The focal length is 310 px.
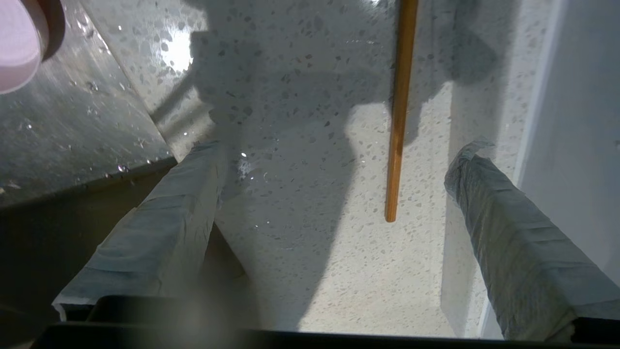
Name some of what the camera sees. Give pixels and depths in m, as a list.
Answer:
- speckled table [310,271]: 0.244 m

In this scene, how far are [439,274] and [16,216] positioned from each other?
0.503 metres

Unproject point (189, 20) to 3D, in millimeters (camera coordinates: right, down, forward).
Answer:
(-51, -65, 131)

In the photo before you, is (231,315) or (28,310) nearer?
(231,315)

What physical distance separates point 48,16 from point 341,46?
0.323 meters

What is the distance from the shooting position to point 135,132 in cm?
36.8

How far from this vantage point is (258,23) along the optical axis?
0.448 ft

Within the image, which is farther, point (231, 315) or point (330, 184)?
point (231, 315)

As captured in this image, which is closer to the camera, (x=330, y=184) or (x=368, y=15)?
(x=368, y=15)

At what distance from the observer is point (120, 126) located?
36.2cm

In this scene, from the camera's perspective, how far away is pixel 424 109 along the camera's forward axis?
17.7 cm

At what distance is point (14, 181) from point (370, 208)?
42.7 cm

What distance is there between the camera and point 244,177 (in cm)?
18.1

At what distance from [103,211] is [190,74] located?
1.155ft

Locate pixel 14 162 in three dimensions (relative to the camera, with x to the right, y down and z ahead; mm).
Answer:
(-346, -15, 363)

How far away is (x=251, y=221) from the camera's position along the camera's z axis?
0.202 metres

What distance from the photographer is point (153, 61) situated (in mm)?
137

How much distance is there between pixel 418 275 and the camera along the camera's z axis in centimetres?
27.7
